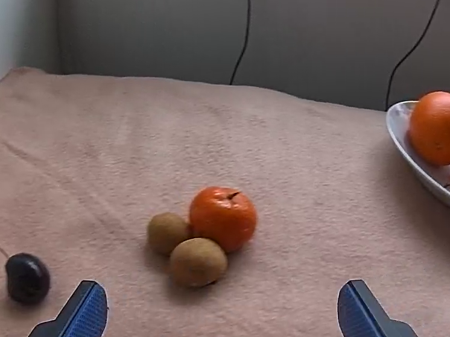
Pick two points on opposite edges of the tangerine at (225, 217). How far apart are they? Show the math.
Physical span: about 4.1 cm
Opposite edges: (191, 201), (254, 231)
Apparent span = sqrt((254 - 191)^2 + (231 - 201)^2) = 70 px
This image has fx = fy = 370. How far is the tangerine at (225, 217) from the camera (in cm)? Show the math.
Depth = focal length * physical span / apparent span = 370 * 4.1 / 70 = 21.7 cm
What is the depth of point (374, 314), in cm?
8.9
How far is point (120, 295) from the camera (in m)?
0.190
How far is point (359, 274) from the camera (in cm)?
21.9
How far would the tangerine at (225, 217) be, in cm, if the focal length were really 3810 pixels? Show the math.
Depth = focal length * physical span / apparent span = 3810 * 4.1 / 70 = 223.2 cm
